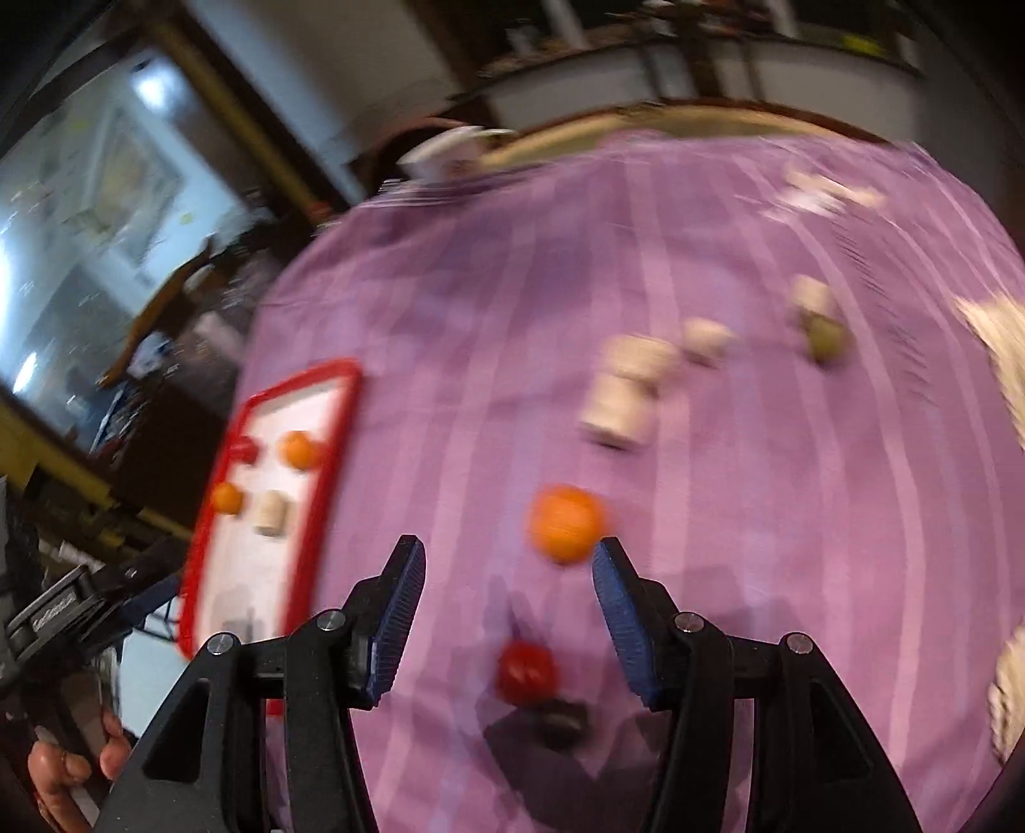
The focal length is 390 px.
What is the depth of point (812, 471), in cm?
14.8
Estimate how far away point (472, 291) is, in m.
0.34
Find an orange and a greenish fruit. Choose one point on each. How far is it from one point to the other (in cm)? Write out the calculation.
Orange: pixel (565, 523), depth ~ 16.7 cm
Greenish fruit: pixel (826, 337), depth ~ 15.8 cm
Gap across the image ~ 17.7 cm
Depth gap = 16.7 - 15.8 = 0.9 cm
Straight-line distance = sqrt(gap across the image**2 + depth gap**2) = sqrt(17.7**2 + 0.9**2) = 17.7 cm
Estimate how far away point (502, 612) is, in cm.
18.4
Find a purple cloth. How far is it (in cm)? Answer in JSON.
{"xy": [736, 545], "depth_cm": 15.1}
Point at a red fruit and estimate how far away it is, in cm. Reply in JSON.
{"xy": [526, 672], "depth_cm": 14.4}
